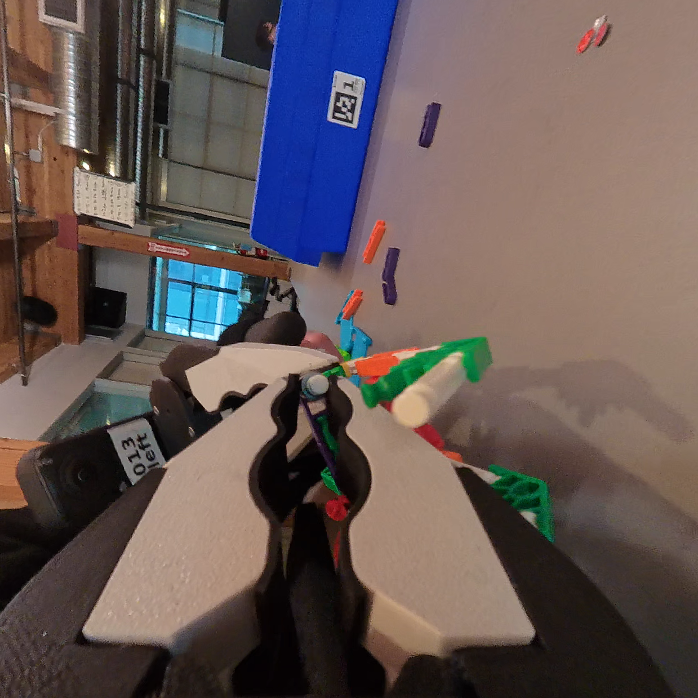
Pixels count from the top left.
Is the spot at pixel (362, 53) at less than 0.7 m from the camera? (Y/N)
Y
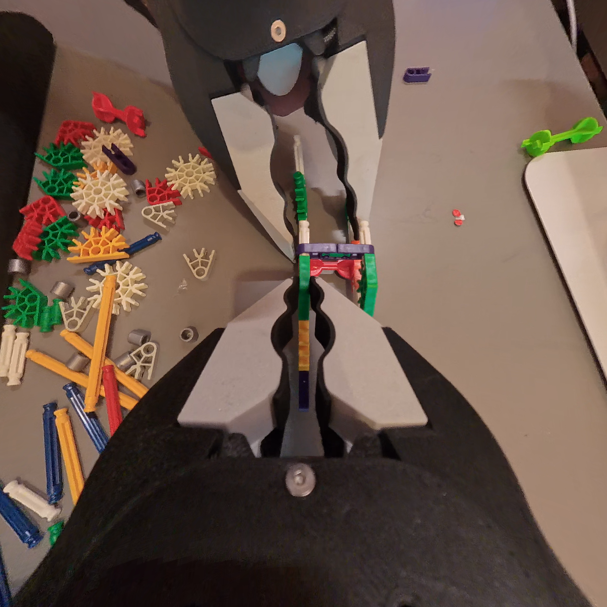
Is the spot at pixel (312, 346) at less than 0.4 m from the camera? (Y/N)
Y
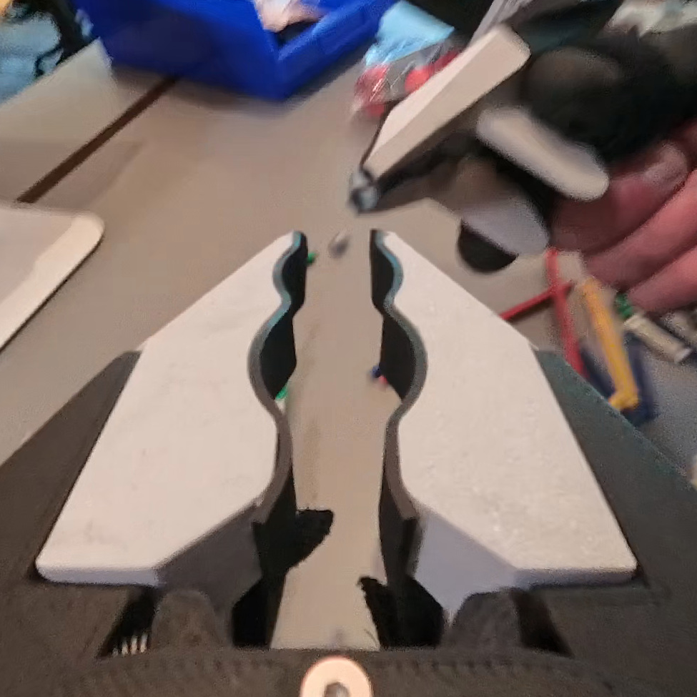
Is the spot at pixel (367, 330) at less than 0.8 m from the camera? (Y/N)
Y
